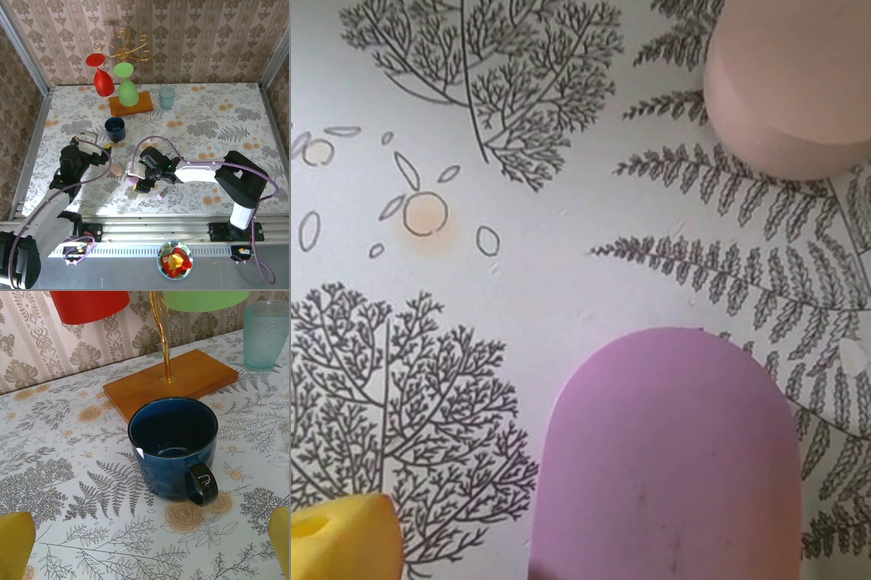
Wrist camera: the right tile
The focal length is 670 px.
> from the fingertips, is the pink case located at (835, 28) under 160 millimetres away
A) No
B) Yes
B)
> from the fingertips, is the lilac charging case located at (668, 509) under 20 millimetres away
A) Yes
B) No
A)
